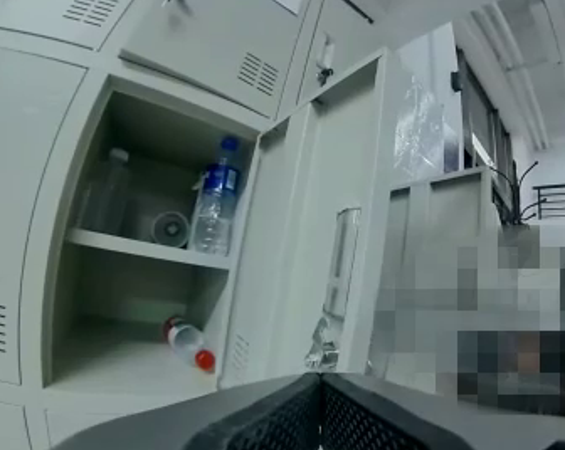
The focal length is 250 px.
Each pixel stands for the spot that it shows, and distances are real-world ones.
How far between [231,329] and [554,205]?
7.31m

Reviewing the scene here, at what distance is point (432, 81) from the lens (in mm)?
1686

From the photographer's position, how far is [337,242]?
0.702 ft

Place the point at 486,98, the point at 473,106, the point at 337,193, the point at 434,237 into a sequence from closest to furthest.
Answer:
the point at 337,193 → the point at 434,237 → the point at 473,106 → the point at 486,98

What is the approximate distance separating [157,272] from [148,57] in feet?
1.69

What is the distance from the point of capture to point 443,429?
0.05 metres

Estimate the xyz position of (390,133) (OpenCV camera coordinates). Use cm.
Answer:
(8.6, -7.6, 19.0)

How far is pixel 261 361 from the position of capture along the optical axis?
0.828 ft

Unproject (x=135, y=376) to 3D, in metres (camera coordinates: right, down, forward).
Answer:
(-0.237, 0.230, 0.336)

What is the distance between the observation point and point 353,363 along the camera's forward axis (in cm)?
15.6

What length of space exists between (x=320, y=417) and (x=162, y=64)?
0.44 meters

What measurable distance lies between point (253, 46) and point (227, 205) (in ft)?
0.96

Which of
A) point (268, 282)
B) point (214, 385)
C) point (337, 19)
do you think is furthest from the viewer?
point (337, 19)

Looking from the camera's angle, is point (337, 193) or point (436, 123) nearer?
point (337, 193)

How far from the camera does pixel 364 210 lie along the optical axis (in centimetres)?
18.0

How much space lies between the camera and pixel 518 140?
4.16 metres

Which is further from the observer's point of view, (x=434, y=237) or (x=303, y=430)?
(x=434, y=237)

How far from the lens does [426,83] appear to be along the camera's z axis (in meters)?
1.62

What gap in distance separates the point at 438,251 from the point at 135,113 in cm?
56.1

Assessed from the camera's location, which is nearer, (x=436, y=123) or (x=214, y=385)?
(x=214, y=385)

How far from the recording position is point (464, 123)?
2587 mm

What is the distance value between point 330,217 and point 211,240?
0.28 meters

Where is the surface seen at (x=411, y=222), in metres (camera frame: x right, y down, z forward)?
(0.244, -0.008, 0.445)
